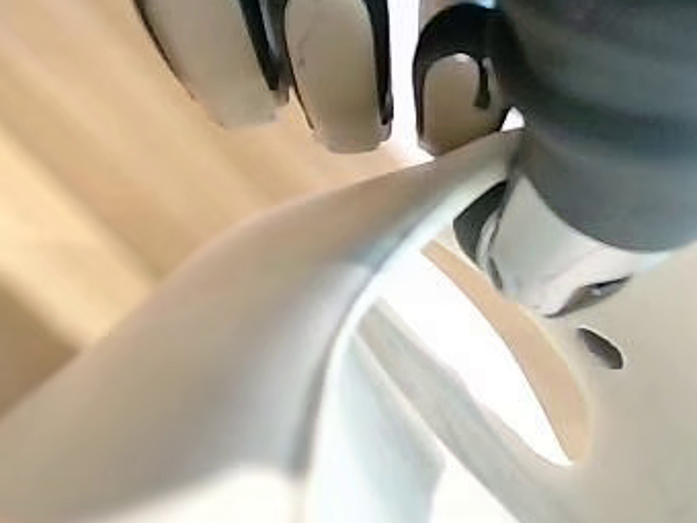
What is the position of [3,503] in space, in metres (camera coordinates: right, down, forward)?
(-0.040, 0.027, 0.078)

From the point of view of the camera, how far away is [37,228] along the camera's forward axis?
136 millimetres

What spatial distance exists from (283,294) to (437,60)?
4.0 cm

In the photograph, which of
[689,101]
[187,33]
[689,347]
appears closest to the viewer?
[689,101]

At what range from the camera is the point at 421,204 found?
8.8 centimetres

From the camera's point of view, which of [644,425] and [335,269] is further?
[644,425]

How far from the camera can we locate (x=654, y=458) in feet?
0.475

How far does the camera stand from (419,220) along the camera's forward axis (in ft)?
0.286

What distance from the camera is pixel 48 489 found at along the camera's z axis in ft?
0.265

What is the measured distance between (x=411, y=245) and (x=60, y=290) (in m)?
0.086

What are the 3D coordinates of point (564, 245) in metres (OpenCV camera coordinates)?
(0.027, -0.002, 0.075)

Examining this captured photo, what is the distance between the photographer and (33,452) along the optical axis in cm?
9.0

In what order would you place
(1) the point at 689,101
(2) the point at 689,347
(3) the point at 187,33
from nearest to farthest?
1. (1) the point at 689,101
2. (3) the point at 187,33
3. (2) the point at 689,347

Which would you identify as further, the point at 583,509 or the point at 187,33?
the point at 583,509

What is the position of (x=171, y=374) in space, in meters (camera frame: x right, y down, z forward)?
(-0.024, 0.015, 0.089)

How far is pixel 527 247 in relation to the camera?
0.081 metres

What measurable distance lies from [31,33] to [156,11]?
66 mm

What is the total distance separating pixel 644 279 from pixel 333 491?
76 mm

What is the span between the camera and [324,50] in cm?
8.8

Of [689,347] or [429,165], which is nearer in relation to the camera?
[429,165]

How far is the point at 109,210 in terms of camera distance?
0.453ft

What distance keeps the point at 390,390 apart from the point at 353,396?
1.3 centimetres

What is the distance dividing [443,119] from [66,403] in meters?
0.071
